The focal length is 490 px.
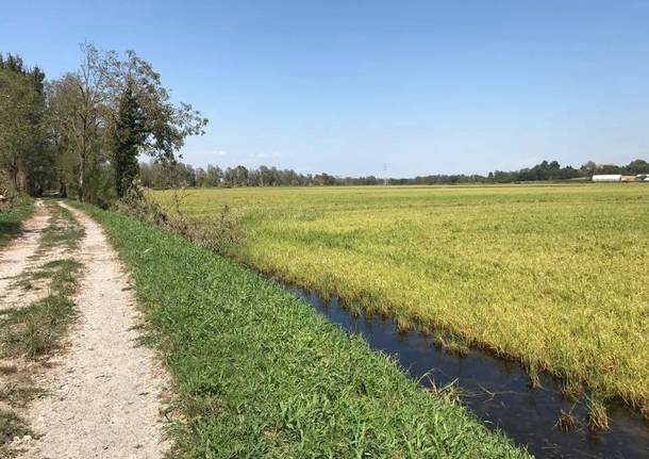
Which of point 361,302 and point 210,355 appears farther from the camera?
point 361,302

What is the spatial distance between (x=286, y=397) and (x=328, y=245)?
685 inches

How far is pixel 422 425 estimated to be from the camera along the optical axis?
15.5ft

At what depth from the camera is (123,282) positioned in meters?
11.8

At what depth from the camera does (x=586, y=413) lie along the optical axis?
273 inches

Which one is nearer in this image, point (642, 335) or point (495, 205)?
point (642, 335)

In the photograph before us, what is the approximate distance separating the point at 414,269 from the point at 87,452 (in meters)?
12.3

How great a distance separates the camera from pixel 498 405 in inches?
290

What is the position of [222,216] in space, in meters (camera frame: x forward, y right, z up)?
(25.38, -5.26, 0.66)

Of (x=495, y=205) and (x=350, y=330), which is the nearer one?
(x=350, y=330)

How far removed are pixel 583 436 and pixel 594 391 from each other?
1.10 metres

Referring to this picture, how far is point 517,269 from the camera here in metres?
15.5

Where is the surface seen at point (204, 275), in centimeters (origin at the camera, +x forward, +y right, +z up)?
(1123, -274, -105)

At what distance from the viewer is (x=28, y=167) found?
5884cm

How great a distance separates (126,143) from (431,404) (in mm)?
36092

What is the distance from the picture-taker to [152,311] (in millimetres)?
8844

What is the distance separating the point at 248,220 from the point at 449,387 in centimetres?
2825

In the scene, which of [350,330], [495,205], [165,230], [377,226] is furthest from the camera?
[495,205]

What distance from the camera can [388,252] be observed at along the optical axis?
19344 mm

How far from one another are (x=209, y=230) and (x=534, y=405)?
1934 centimetres

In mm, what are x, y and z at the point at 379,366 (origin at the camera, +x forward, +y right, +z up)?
(6531, 730, -1829)

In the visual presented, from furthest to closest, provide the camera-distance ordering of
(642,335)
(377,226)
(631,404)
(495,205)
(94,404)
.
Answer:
(495,205), (377,226), (642,335), (631,404), (94,404)

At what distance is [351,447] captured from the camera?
166 inches
